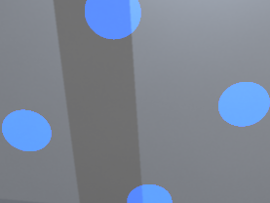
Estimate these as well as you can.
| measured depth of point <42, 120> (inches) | 4.9 |
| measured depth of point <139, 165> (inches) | 5.1 |
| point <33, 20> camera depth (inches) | 4.3 |
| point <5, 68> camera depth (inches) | 4.6 |
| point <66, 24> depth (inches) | 4.3 |
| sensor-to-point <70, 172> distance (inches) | 5.2 |
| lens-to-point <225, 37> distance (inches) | 4.3 |
